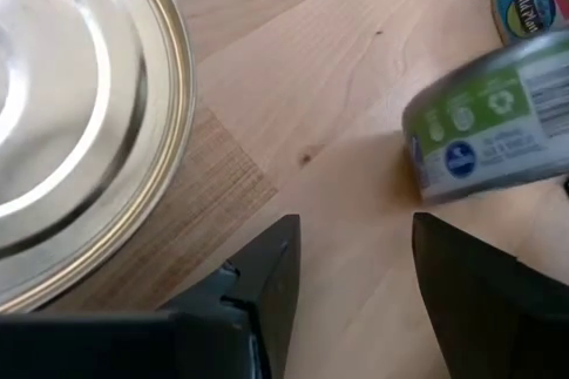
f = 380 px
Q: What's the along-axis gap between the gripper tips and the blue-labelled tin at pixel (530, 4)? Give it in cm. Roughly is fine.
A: about 11 cm
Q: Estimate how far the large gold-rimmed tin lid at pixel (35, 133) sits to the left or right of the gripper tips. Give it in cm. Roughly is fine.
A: 8 cm to the left
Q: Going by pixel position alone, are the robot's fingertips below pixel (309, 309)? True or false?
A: false
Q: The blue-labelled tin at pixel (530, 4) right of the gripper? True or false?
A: true
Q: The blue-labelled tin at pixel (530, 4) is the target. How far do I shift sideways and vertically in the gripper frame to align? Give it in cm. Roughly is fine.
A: 9 cm to the right, then 7 cm up
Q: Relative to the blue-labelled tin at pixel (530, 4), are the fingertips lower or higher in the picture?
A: lower
